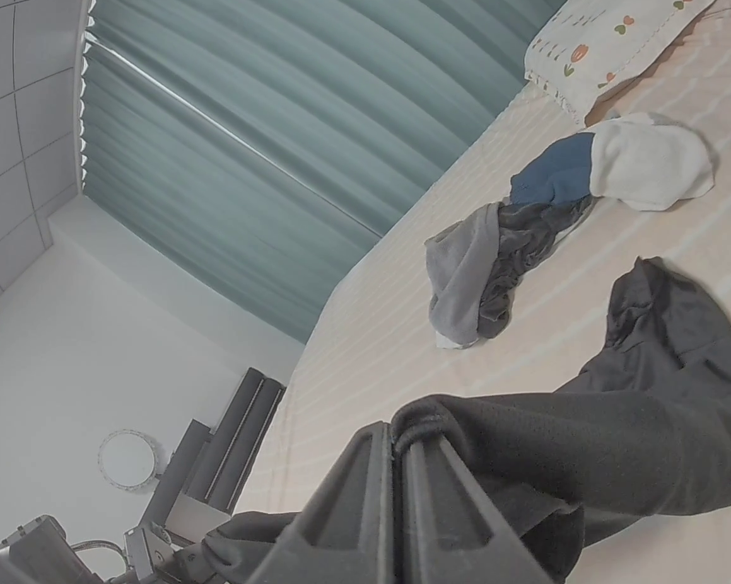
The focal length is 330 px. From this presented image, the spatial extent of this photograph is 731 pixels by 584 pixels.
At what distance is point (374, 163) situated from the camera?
170.7cm

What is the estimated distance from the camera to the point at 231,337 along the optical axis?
2925 mm

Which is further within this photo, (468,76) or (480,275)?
(468,76)

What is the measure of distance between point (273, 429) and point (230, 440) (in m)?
1.527

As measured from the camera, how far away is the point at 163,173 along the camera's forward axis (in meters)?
2.158

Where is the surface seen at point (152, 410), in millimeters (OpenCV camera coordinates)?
(-1869, 1069, 2545)

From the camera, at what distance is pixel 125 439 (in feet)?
7.635

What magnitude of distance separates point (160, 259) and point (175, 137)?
53.66 inches

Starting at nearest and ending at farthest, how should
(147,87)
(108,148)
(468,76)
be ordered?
(468,76), (147,87), (108,148)

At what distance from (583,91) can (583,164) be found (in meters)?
0.281

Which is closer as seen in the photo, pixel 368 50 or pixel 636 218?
pixel 636 218

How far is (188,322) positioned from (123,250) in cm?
94.9

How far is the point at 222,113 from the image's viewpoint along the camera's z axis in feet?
5.573

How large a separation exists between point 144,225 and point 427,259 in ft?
9.993

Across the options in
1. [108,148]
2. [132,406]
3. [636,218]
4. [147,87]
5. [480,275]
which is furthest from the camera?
[132,406]

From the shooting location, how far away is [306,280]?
100.23 inches

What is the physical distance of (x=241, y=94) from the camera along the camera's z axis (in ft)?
5.213

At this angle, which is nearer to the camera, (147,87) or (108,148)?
(147,87)

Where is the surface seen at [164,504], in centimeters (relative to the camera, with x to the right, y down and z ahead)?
(-150.7, 161.0, 202.5)

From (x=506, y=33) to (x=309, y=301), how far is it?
2.308 m

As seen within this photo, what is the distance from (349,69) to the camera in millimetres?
1370

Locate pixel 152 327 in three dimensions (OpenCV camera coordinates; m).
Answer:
(-2.005, 0.367, 2.796)

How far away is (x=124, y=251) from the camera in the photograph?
267.2cm
